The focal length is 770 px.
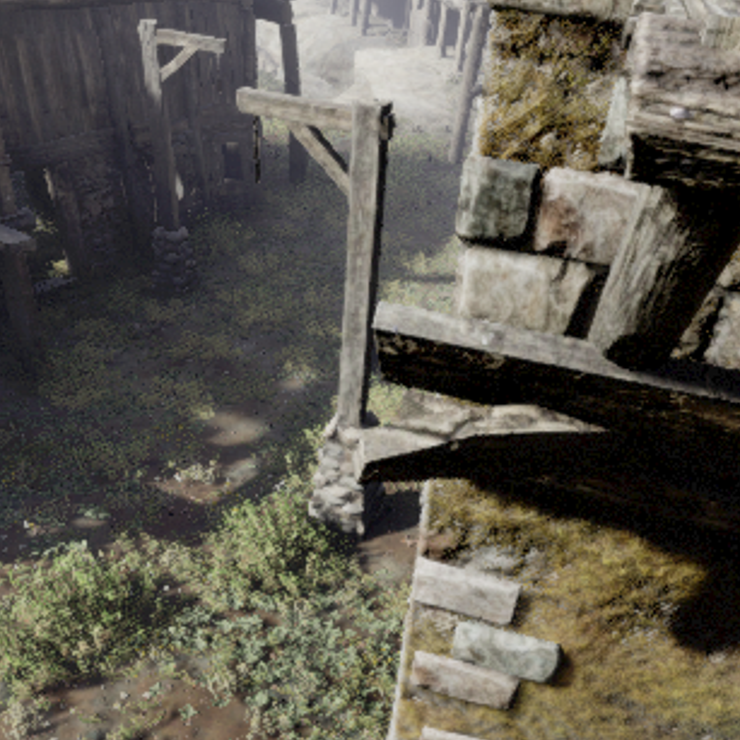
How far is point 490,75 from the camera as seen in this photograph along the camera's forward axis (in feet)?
11.9

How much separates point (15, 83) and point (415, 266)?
8705 mm

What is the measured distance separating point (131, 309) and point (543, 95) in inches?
532

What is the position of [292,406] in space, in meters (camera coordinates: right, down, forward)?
(-1.30, 0.73, 13.46)

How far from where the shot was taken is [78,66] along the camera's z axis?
16.3 metres

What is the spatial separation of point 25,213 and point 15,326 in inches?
70.4

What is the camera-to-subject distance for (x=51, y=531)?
33.7 ft

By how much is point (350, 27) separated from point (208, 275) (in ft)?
112

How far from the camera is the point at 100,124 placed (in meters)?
17.0

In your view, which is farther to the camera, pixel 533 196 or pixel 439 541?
pixel 439 541

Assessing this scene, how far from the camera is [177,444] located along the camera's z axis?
12071mm

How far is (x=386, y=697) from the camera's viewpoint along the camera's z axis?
7472 mm

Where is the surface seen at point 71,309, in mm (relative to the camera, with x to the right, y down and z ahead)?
(-5786, -992, 15840)

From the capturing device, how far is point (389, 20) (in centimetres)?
4838

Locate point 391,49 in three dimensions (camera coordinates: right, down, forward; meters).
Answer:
(1.21, -15.03, 41.45)

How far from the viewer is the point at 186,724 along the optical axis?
720cm

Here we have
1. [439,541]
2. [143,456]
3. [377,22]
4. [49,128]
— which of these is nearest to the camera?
[439,541]

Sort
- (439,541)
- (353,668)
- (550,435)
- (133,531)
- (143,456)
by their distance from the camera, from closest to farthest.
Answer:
(550,435)
(439,541)
(353,668)
(133,531)
(143,456)

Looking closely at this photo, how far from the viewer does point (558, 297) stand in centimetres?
385

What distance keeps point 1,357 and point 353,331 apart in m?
8.21

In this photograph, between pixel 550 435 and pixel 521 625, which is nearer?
pixel 550 435

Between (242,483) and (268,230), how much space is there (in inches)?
408

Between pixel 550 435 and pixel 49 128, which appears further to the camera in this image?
pixel 49 128
